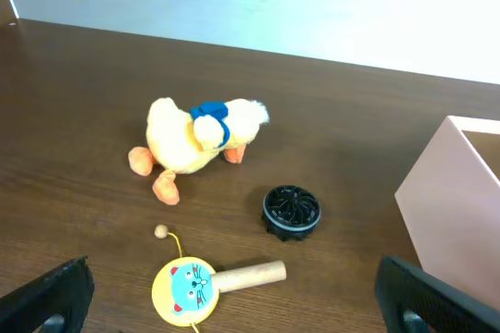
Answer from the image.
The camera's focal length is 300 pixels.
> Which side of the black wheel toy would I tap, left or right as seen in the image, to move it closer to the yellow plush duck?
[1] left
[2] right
2
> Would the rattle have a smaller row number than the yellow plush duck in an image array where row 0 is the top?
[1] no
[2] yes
1
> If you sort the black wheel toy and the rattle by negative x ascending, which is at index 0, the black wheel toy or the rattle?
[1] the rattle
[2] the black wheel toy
2
